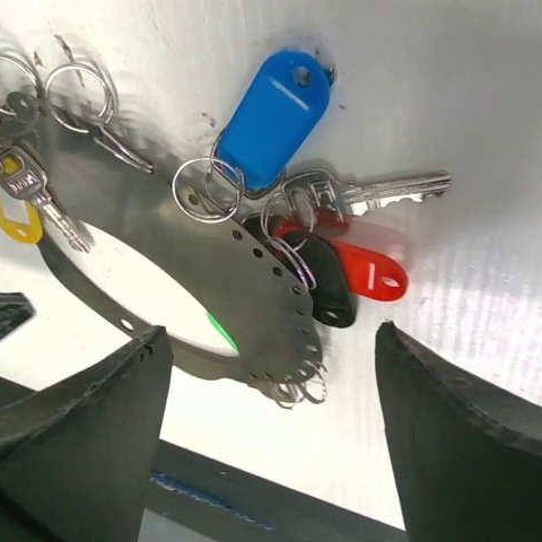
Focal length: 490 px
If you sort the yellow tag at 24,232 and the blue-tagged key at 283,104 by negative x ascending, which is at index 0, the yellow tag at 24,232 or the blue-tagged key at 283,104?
The blue-tagged key

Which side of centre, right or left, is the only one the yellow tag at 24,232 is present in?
Left

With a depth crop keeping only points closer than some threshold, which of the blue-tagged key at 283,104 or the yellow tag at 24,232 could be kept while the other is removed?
The blue-tagged key

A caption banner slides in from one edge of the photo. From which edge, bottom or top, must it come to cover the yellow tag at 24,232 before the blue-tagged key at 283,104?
Bottom

